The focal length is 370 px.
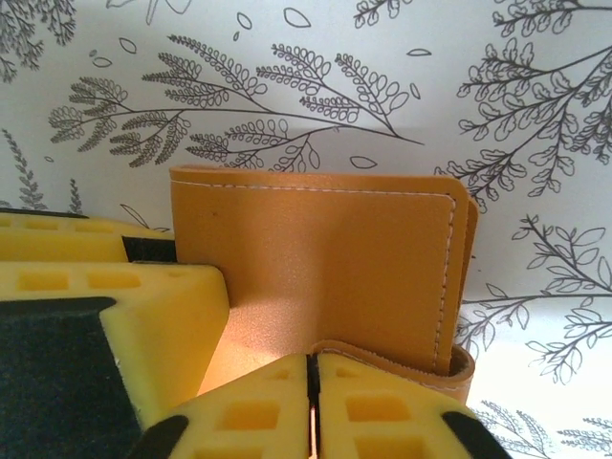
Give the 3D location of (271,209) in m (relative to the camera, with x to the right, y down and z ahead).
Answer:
(-0.009, -0.005, 0.090)

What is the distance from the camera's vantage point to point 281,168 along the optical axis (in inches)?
3.93

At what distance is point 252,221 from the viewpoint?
9.2 centimetres

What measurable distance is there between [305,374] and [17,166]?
120mm

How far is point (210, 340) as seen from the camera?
0.091 meters

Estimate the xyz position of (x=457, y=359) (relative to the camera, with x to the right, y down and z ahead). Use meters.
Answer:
(0.038, 0.033, 0.095)

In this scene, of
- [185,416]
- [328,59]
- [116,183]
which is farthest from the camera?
[116,183]

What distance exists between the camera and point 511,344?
99mm

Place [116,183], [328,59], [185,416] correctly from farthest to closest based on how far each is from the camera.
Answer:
[116,183] > [328,59] > [185,416]

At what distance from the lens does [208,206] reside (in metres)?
0.095

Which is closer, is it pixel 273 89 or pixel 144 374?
pixel 144 374

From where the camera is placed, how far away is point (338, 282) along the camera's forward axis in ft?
0.296

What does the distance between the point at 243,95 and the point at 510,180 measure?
68mm

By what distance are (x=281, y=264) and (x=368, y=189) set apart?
29 mm

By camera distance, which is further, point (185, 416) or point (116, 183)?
point (116, 183)

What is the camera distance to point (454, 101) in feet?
0.274

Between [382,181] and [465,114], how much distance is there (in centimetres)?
2.5

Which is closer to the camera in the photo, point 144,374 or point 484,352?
point 144,374

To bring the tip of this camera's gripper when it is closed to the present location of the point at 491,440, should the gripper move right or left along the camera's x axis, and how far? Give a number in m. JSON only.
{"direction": "right", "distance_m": 0.026}

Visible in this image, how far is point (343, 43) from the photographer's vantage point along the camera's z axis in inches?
3.37

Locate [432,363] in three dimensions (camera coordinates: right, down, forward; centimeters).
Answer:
(3.0, 3.2, 8.9)

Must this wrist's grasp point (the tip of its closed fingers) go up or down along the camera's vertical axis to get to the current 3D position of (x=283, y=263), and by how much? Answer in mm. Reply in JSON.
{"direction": "up", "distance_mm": 27}

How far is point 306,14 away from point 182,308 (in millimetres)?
71

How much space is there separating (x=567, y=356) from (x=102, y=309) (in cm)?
10.9

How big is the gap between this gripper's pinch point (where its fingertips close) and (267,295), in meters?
0.022

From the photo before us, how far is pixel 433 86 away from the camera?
0.274 feet

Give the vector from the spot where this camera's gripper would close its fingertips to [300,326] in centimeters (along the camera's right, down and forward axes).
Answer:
(-0.3, -1.0, 0.5)
